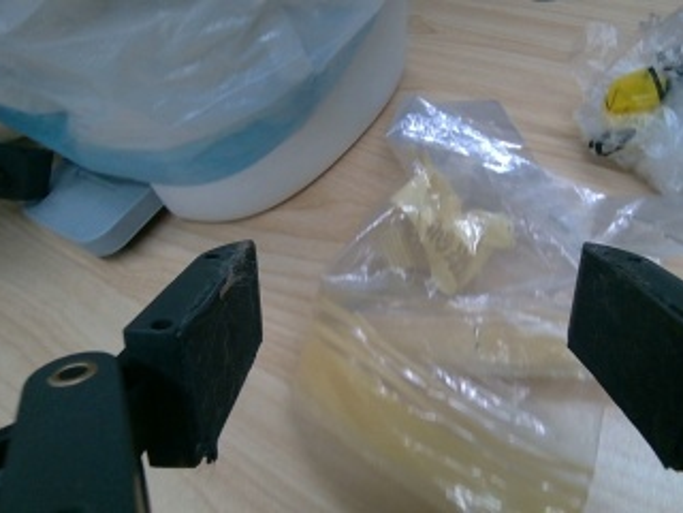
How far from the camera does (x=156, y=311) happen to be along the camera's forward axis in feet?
0.244

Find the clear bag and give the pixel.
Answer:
(447, 353)

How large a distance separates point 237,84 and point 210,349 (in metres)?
0.109

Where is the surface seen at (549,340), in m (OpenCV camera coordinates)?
(0.075, 0.030, 0.162)

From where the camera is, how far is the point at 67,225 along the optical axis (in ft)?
0.687

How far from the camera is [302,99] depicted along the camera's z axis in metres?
0.181

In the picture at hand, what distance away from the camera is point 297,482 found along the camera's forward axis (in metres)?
0.147

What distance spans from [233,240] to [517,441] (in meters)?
0.141

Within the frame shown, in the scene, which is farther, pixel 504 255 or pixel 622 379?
pixel 504 255

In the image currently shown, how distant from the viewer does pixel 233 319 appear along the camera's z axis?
8.8cm

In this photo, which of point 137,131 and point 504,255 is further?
point 504,255

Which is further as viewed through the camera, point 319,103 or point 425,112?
point 425,112

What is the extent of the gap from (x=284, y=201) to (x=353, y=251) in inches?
1.83

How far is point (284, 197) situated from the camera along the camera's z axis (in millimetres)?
217

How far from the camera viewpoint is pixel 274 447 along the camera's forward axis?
0.506 feet

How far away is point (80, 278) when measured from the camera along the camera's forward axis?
20.8cm

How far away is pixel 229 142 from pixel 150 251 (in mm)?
70

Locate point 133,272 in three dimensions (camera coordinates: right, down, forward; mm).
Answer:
(-89, 7, 207)
